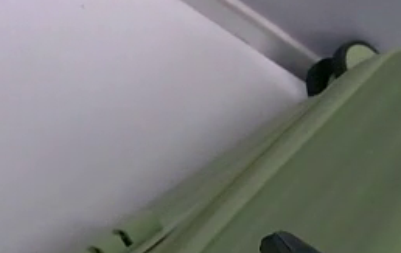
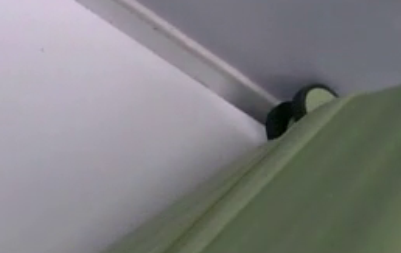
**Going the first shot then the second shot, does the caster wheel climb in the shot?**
no

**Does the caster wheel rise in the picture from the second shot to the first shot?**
yes

